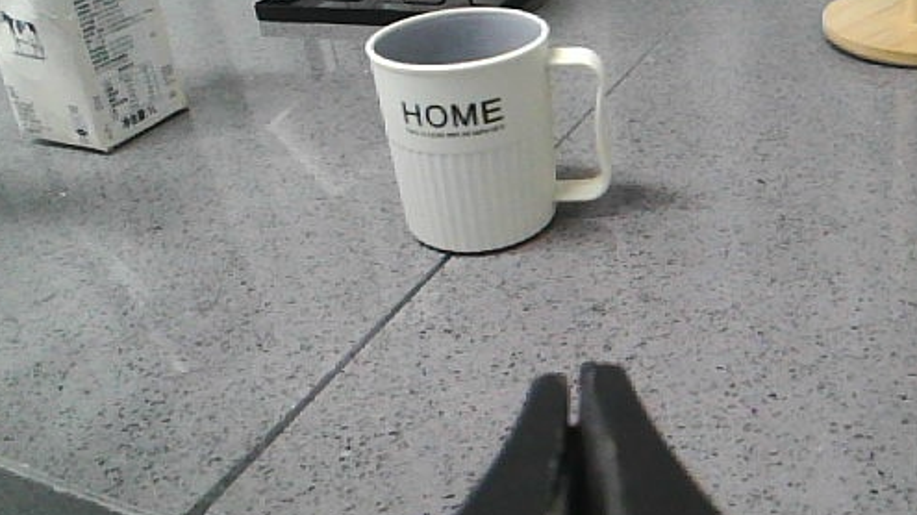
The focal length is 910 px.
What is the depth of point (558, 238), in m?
0.443
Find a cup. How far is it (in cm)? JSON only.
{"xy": [460, 75], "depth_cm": 38.3}
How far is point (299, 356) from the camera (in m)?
0.379
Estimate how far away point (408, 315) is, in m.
0.397
